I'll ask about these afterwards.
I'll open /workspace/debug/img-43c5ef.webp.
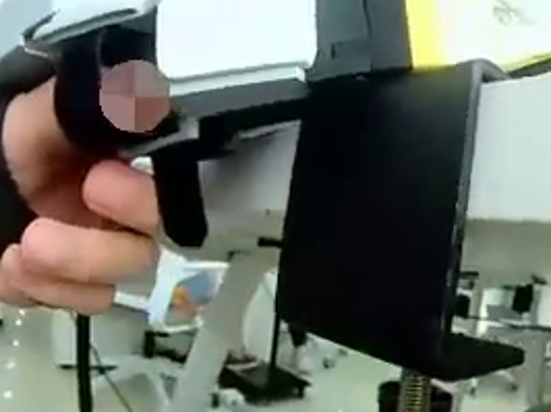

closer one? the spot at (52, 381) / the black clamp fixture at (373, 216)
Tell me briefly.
It's the black clamp fixture at (373, 216).

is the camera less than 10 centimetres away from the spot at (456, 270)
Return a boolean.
true

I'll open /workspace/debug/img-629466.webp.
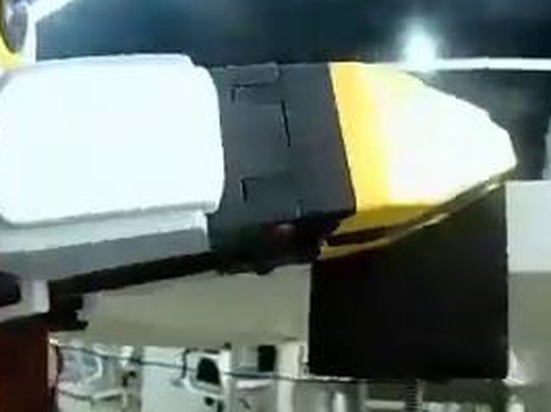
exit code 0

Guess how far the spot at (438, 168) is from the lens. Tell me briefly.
The camera is 7.6 centimetres from the spot at (438, 168).

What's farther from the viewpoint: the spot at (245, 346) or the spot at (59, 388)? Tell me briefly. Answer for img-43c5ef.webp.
The spot at (245, 346) is deeper.

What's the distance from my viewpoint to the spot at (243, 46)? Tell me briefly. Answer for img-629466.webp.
The camera is 348.4 centimetres from the spot at (243, 46).

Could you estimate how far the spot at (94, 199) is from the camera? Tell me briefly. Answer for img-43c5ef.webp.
The depth is 11.5 centimetres.

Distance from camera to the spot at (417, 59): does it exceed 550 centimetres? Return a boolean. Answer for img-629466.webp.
false

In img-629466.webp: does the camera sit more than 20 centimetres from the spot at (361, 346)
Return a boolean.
false

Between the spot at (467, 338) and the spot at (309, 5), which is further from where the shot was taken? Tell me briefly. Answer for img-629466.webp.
I'd go with the spot at (309, 5).

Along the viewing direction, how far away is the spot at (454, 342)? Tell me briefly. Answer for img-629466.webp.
8.9 centimetres, roughly.

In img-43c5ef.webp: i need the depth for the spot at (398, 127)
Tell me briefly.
About 7.7 centimetres.

